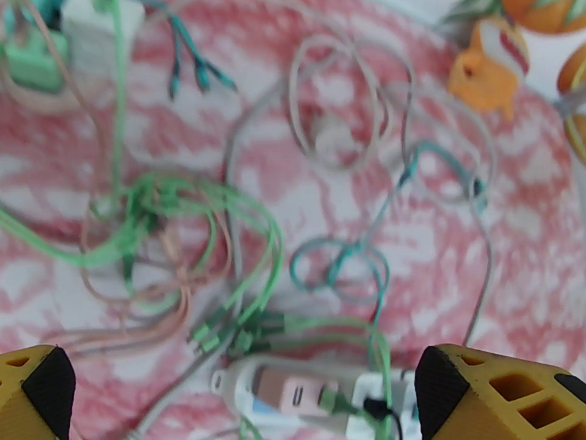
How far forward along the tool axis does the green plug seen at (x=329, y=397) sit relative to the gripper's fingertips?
Approx. 6.6 cm.
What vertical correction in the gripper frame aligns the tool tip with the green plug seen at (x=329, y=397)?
13.6 cm down.
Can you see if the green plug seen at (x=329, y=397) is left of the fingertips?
No.
